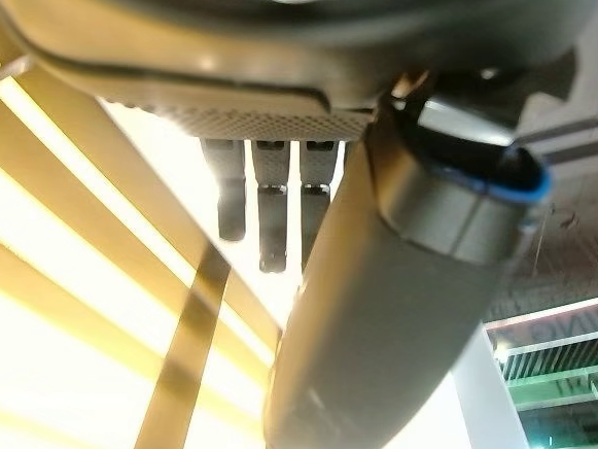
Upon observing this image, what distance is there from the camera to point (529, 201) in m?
0.049

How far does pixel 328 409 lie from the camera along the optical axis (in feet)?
0.245

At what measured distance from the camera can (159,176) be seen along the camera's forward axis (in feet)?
0.597

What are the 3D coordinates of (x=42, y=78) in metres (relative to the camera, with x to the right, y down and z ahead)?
(-0.111, -0.063, 0.140)

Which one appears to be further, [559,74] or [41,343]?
[41,343]

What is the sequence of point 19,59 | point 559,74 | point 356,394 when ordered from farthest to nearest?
point 19,59 → point 356,394 → point 559,74

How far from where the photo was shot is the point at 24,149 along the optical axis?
0.141 m

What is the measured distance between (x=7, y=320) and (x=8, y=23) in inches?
5.66

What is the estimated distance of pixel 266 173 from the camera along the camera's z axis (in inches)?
5.14

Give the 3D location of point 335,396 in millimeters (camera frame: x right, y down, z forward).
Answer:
(8, 41, 73)

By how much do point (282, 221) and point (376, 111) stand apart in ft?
0.290

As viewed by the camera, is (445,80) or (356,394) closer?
(445,80)

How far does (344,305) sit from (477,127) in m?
0.039

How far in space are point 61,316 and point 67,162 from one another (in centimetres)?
7.5

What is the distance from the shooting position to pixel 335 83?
0.053 meters

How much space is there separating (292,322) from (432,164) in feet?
0.162

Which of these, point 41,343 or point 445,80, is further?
point 41,343

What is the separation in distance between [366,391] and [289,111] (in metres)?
0.063

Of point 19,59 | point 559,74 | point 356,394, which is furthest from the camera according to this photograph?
point 19,59

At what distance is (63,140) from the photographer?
15.0 cm

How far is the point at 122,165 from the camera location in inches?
6.67

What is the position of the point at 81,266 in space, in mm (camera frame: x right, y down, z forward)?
(-110, 21, 161)

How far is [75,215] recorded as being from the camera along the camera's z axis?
157mm
